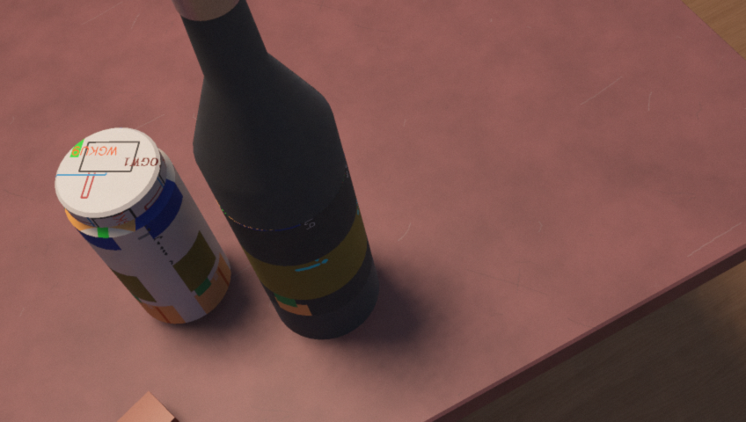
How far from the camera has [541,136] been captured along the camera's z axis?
2.107 ft

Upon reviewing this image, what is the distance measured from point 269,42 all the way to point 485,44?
18.6 cm

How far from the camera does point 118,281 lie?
62.3 cm

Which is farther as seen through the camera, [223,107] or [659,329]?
[659,329]

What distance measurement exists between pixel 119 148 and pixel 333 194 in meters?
0.14

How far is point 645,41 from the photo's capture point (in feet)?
2.22

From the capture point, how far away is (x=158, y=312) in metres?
0.58

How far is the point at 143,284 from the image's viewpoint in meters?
0.54

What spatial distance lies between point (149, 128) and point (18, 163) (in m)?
0.11

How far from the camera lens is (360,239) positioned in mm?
516

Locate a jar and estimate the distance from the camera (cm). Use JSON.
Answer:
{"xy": [143, 223], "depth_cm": 48.9}

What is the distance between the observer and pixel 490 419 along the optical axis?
115.1 cm

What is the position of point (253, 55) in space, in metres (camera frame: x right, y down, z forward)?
(-0.054, -0.070, 0.378)

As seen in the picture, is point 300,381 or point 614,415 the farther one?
point 614,415

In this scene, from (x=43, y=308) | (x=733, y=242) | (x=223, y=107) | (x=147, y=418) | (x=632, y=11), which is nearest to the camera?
(x=223, y=107)

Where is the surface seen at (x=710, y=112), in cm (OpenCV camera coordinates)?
(25.4, -7.5, 63.4)

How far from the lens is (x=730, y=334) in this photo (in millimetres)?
1169

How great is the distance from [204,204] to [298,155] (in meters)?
0.25
